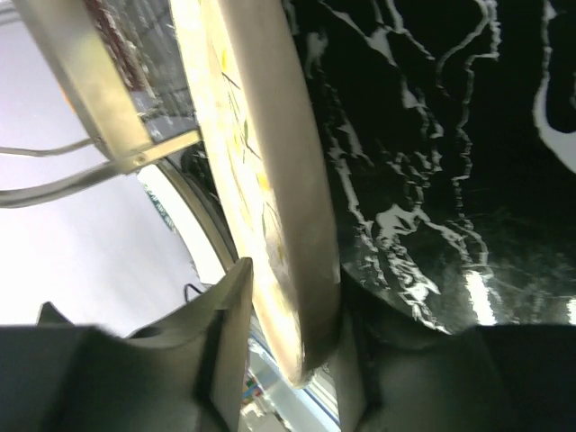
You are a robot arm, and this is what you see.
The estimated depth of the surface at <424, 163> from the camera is 0.122 m.
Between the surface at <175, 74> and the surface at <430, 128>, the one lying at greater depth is the surface at <175, 74>.
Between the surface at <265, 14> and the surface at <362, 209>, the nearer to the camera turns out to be the surface at <265, 14>.
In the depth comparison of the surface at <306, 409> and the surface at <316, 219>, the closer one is the surface at <316, 219>.
